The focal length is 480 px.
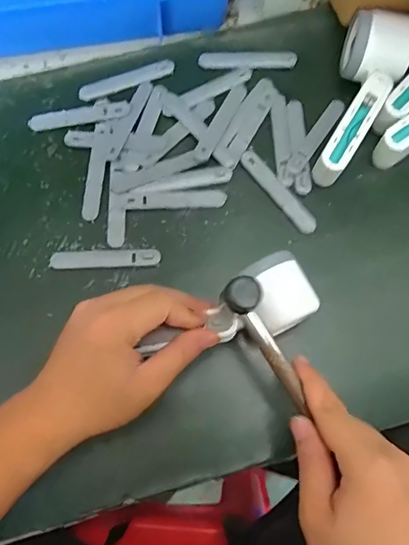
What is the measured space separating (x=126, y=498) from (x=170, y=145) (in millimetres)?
312

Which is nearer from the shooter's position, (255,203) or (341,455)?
(341,455)

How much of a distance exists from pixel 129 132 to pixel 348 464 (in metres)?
0.341

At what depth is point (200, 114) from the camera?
47.0cm

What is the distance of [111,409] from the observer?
1.069 feet

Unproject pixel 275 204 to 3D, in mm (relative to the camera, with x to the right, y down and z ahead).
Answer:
(65, -62, 446)

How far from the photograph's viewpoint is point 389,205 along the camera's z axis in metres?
0.445

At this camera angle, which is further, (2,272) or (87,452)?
(2,272)

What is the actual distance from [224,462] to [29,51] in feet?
1.403

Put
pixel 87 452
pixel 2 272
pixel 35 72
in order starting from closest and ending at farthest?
pixel 87 452 → pixel 2 272 → pixel 35 72

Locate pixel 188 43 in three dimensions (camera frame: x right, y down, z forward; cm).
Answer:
(-1.6, -22.9, 48.9)

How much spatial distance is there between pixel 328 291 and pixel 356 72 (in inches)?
8.16

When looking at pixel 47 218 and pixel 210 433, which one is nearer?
pixel 210 433

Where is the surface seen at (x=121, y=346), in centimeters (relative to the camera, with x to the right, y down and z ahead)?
(-5.5, 4.9, 31.9)

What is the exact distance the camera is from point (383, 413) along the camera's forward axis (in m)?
0.395

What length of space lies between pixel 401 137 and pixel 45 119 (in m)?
0.331

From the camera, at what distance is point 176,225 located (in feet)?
1.450

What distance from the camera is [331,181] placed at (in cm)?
45.2

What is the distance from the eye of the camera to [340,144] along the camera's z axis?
0.424m

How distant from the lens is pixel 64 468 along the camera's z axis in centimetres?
37.4

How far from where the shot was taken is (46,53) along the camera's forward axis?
1.593 feet

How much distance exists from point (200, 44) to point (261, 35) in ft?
0.207

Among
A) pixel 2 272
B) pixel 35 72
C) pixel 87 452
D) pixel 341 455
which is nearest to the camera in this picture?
pixel 341 455
